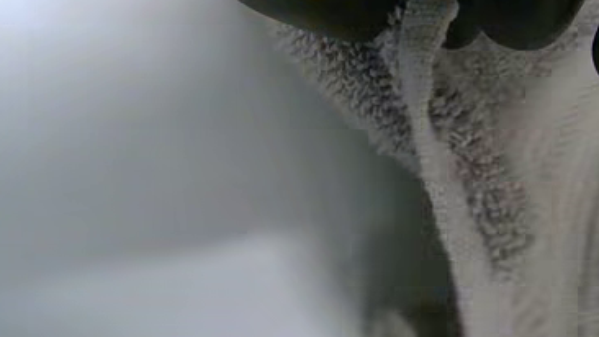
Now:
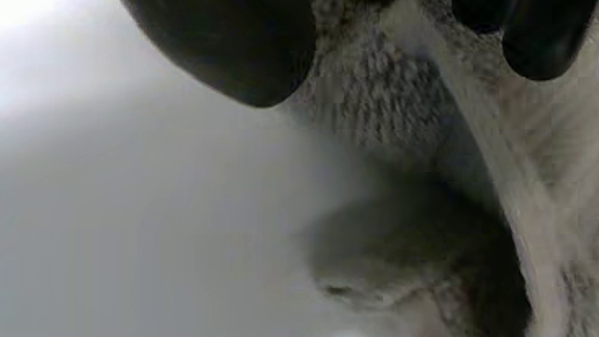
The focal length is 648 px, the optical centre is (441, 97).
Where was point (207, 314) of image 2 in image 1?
out of view
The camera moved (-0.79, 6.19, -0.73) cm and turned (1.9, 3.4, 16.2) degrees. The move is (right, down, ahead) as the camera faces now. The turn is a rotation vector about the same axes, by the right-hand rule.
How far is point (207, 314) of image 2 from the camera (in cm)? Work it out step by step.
In image 1: out of view, so can't triangulate
Estimated depth ≈ 10.4 cm
